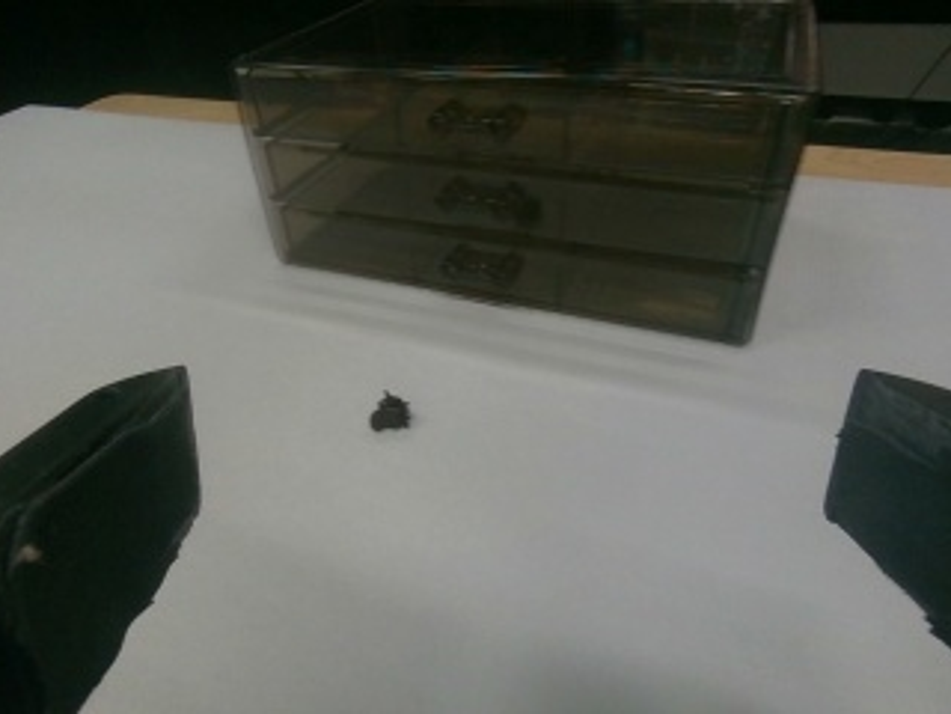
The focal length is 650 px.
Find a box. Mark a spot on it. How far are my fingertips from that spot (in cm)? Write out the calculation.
Where the fingertips would meet: at (496, 394), depth ≈ 11.2 cm
Box: at (521, 153), depth ≈ 25.5 cm
Ahead = object depth − fingertip depth = 25.5 − 11.2 = 14.3 cm
Right of the fingertips ≈ 2.1 cm
Down from the fingertips ≈ -8.7 cm
Total distance = √(ahead² + right² + down²) = √(14.3² + 2.1² + (-8.7)²) = 16.9 cm
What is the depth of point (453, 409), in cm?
25.3
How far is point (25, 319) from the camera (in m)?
0.326
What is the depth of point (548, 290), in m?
0.286
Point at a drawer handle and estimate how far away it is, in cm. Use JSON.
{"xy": [465, 120], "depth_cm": 25.6}
